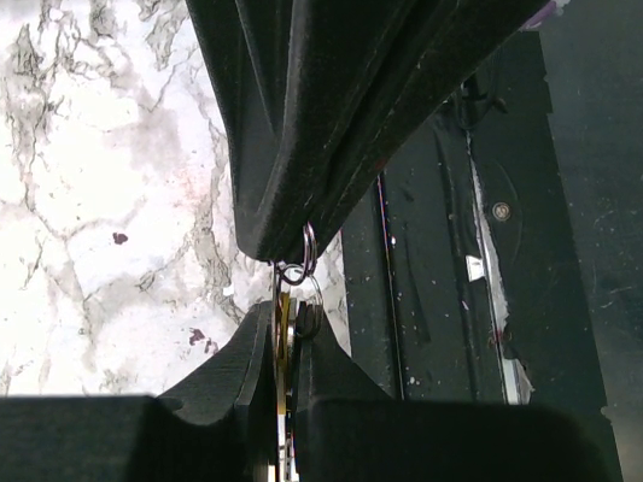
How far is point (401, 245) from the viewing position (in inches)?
12.17

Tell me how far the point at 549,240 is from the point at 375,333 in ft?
0.430

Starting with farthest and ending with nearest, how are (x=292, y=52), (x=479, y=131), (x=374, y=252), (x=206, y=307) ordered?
(x=479, y=131) → (x=374, y=252) → (x=206, y=307) → (x=292, y=52)

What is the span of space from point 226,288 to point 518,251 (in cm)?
18.9

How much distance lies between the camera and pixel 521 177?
32.3 cm

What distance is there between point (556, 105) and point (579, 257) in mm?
110

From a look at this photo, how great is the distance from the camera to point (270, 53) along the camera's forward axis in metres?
0.080

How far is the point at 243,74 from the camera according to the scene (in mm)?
96

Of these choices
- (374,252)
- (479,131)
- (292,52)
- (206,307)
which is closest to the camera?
(292,52)

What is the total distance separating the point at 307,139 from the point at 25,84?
318mm

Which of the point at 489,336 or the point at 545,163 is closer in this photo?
the point at 489,336

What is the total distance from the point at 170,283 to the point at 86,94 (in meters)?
0.143

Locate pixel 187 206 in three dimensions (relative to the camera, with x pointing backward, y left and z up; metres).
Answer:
(-0.301, 0.086, 0.022)

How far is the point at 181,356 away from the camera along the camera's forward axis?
278 mm

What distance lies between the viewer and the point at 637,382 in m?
0.294

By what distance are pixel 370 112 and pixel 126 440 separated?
64mm

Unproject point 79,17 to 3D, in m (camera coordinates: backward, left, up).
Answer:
(-0.329, 0.170, 0.157)

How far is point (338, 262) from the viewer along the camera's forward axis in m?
0.301

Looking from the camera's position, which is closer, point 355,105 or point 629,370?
point 355,105

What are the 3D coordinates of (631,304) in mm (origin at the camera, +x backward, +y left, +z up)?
(-307, -201, -41)

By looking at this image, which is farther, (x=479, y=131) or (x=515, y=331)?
(x=479, y=131)

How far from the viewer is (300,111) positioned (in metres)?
0.074

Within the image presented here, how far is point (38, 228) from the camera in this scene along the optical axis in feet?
0.953
